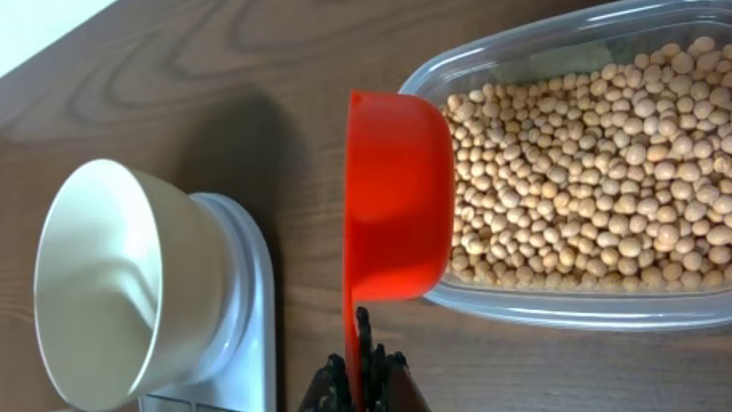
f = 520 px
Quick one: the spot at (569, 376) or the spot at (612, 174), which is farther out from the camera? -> the spot at (569, 376)
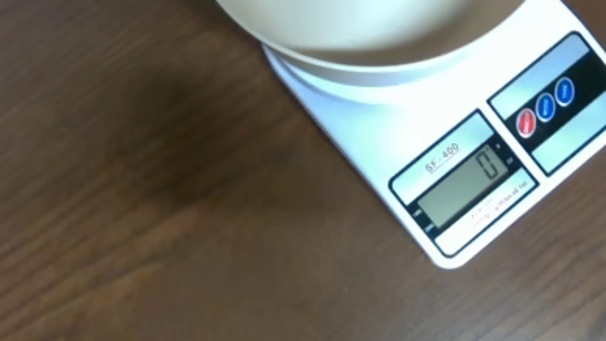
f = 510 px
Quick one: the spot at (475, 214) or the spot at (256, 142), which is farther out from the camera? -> the spot at (256, 142)
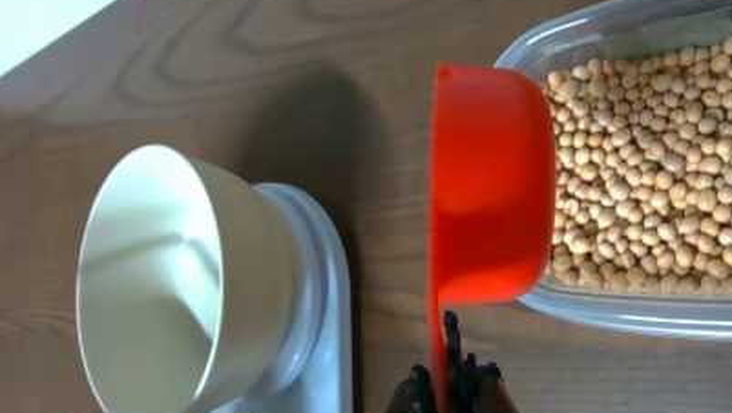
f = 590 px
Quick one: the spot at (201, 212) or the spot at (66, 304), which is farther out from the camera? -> the spot at (66, 304)
